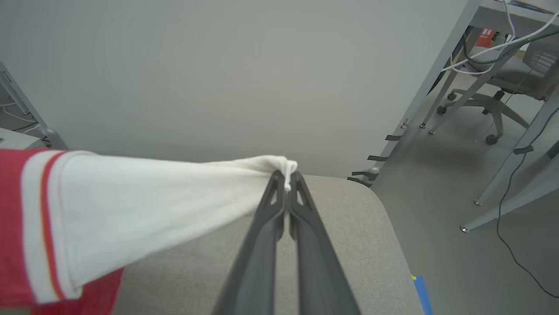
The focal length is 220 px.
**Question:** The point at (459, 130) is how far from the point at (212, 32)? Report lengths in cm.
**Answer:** 192.7 centimetres

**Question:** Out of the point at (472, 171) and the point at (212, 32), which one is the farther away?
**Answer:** the point at (472, 171)

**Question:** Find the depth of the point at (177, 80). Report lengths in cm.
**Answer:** 58.6 centimetres

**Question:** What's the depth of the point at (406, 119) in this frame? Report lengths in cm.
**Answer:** 62.0 centimetres

